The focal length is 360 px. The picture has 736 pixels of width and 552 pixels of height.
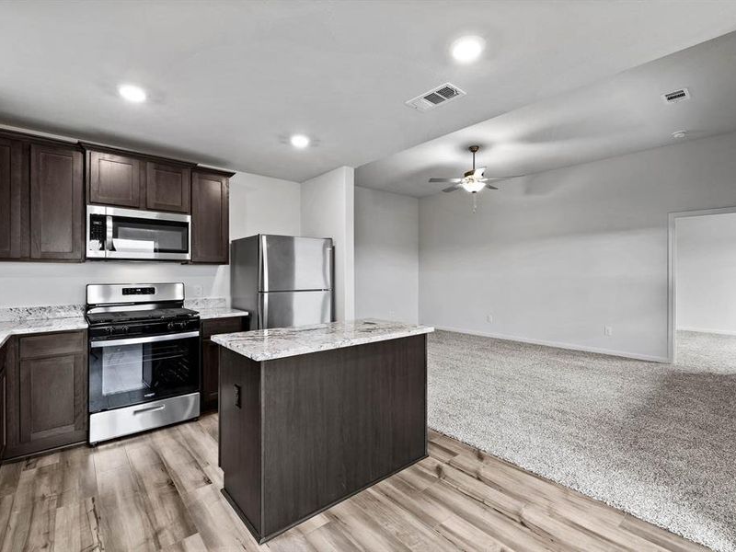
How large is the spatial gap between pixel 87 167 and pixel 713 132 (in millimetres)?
6655

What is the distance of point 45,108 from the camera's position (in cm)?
273

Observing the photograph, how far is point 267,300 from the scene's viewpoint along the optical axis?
364 cm

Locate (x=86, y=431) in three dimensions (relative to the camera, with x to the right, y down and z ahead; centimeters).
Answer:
(-212, 116, 272)

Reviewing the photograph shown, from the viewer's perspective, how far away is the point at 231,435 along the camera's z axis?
203 centimetres

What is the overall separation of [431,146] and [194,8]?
3376mm

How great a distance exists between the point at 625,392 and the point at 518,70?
333 cm

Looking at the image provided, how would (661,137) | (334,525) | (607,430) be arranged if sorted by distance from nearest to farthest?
(334,525), (607,430), (661,137)

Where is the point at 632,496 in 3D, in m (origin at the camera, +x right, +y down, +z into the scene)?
(1.49, 1.24, 2.04)

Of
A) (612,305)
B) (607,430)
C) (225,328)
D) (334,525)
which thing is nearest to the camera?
(334,525)

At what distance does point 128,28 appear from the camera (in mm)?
1889

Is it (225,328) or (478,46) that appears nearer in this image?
(478,46)

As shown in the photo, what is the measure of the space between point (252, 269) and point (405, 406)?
7.15 feet

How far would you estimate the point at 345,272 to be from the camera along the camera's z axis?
4261 mm

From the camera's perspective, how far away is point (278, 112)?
289 centimetres

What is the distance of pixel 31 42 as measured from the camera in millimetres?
1977

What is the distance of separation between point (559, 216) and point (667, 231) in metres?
1.40

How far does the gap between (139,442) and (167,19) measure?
2858 mm

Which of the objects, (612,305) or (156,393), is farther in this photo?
(612,305)

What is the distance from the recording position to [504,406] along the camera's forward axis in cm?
337

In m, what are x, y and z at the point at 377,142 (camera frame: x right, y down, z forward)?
(0.09, -1.30, 3.53)

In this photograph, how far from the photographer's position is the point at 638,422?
9.90 ft

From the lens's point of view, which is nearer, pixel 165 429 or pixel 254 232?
pixel 165 429
